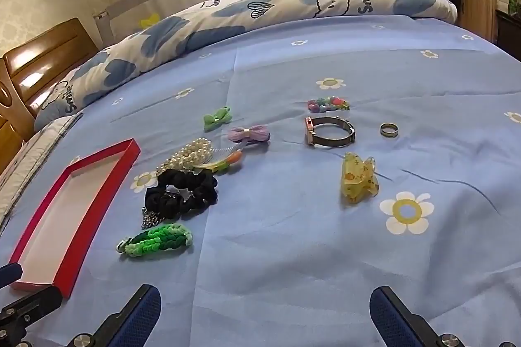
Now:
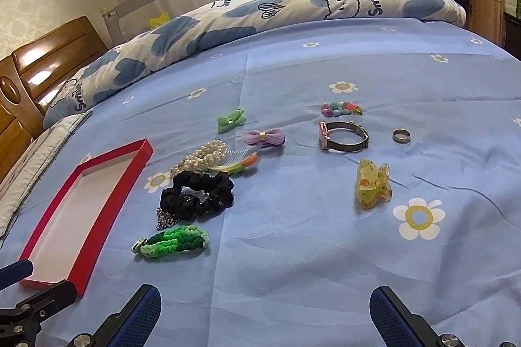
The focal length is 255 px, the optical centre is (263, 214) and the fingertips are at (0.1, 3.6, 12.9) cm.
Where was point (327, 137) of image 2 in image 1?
[313, 133]
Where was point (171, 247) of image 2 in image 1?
[154, 245]
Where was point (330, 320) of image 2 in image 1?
[315, 319]
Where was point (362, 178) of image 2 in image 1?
[347, 172]
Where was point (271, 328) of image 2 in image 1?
[254, 328]
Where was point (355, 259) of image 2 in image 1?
[340, 256]
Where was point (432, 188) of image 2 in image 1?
[420, 182]
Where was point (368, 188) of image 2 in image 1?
[353, 182]
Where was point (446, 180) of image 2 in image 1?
[434, 173]
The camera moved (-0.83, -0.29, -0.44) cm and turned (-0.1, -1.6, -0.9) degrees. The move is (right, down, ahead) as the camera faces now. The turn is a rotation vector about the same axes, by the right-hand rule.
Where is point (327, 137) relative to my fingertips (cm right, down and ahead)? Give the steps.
Same point in image 1: (313, 133)
Lens distortion: small
Without the rotation = (313, 133) rotated by (0.1, 1.6, 0.9) degrees = (322, 133)
Shift in x = 322 - 327 = -5 px, too small to triangulate
Depth ≈ 27.7 cm
Right of the camera ≈ 7.3 cm
Down from the camera ≈ -8.8 cm
From the fingertips = (right, down, depth) - fingertips = (7.3, -8.8, 27.7) - (0.1, 3.6, 12.9) = (7.2, -12.4, 14.8) cm
If I closed now, would that point be between the fingertips? no
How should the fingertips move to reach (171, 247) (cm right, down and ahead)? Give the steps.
Same point in image 1: (154, 245)
Lens distortion: small
Without the rotation = (154, 245) rotated by (0.1, 1.6, 0.9) degrees = (162, 243)
Shift in x = 162 - 171 = -9 px, too small to triangulate
Depth ≈ 22.8 cm
Right of the camera ≈ -8.7 cm
Down from the camera ≈ 3.1 cm
From the fingertips = (right, down, depth) - fingertips = (-8.7, 3.1, 22.8) - (0.1, 3.6, 12.9) = (-8.8, -0.5, 9.9) cm
If I closed now, would that point be between the fingertips? no
